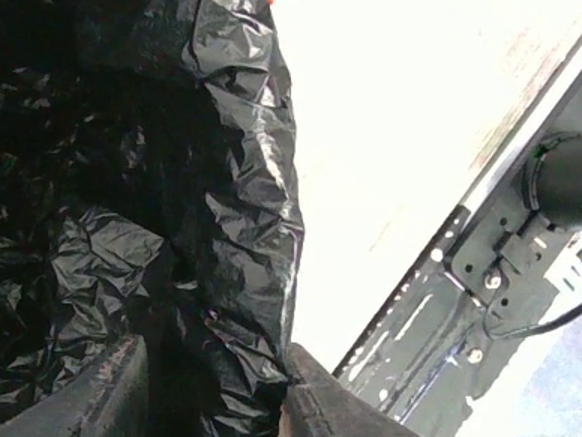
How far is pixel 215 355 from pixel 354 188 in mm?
314

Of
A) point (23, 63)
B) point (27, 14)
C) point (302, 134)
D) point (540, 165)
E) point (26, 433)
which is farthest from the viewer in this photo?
point (540, 165)

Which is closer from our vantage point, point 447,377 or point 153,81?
point 153,81

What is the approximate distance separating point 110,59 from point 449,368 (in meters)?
0.392

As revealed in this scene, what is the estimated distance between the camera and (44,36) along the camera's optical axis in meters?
0.179

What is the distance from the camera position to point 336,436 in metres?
0.086

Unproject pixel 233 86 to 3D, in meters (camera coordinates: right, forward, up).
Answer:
(-0.010, 0.116, 0.023)

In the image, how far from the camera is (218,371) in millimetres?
123

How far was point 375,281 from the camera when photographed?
0.441 meters

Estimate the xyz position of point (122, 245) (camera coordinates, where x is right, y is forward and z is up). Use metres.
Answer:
(-0.046, 0.174, -0.007)

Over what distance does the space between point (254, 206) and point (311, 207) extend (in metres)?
0.301

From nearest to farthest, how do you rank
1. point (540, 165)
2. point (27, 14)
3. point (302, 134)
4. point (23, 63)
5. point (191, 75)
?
point (191, 75) < point (27, 14) < point (23, 63) < point (302, 134) < point (540, 165)

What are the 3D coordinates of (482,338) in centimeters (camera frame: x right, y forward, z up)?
(13.6, 47.6, -8.7)

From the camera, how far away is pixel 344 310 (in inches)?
17.11

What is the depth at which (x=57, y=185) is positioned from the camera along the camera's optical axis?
0.819ft

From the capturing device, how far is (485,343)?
0.477 meters

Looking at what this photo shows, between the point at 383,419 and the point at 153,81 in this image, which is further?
the point at 153,81

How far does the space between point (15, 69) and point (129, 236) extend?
0.074 m

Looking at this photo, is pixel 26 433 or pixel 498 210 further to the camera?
pixel 498 210

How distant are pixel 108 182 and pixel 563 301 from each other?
1.323 feet

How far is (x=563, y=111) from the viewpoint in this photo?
474 millimetres

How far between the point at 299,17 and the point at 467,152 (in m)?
0.148

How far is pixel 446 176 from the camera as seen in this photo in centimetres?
45.4
